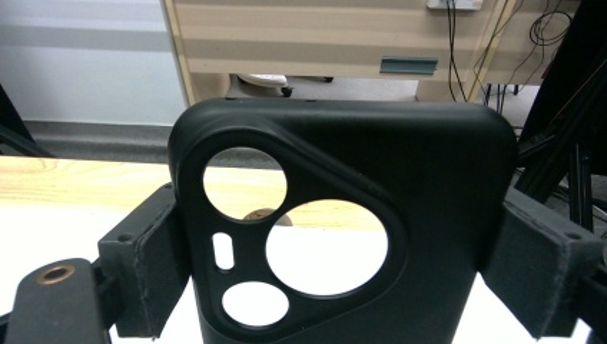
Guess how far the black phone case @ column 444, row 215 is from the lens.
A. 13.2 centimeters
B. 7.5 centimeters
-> B
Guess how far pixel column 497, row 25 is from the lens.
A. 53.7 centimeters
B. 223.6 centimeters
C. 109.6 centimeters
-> C
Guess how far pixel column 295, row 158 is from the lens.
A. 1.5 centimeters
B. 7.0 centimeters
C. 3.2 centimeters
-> B
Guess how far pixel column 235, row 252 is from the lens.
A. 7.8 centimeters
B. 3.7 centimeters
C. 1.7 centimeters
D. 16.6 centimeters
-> A
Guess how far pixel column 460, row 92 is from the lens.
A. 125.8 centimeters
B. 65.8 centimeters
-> A
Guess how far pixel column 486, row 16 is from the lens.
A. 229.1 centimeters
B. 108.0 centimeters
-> B
